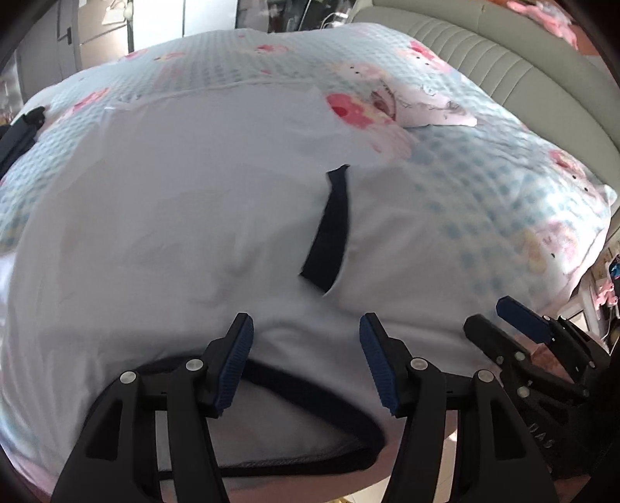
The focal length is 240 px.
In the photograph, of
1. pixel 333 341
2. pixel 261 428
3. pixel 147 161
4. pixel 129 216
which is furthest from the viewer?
pixel 147 161

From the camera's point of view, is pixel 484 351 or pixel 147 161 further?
pixel 147 161

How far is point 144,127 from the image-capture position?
0.728ft

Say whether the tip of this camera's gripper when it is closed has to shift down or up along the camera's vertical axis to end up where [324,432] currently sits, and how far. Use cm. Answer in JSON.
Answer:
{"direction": "down", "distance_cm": 5.4}

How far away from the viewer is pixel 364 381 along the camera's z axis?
0.364ft

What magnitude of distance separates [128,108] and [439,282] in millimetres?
487

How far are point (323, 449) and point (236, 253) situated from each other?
0.120m

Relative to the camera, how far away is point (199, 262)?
130 millimetres

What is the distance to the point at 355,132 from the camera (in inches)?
10.70

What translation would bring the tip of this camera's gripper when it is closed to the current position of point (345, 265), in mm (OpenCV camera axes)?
(23, -30, 0)

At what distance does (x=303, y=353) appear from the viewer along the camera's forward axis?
0.114m

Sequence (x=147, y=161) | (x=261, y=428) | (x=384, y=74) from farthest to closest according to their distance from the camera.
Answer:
(x=384, y=74)
(x=147, y=161)
(x=261, y=428)

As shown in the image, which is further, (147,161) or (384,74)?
(384,74)

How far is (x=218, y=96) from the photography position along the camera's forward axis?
11.21 inches

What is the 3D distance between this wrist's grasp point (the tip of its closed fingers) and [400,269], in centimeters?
6.7

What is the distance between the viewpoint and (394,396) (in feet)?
0.208

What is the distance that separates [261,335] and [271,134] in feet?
0.666

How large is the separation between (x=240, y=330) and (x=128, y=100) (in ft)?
1.605

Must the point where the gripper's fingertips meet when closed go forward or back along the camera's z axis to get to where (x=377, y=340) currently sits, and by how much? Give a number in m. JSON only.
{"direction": "back", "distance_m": 0.041}

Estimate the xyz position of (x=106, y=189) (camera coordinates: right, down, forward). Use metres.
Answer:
(-0.179, -0.062, 0.156)

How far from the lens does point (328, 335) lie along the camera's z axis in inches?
4.75

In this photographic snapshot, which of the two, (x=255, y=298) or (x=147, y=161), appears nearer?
(x=255, y=298)

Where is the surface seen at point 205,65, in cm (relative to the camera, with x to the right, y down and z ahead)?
(-23.5, -45.8, 40.0)

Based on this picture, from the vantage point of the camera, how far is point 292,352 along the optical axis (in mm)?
114

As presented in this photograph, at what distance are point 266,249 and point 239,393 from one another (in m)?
0.083

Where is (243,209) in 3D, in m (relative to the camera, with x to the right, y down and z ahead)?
(-0.041, -0.032, 0.158)

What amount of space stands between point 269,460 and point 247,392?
4.0 cm
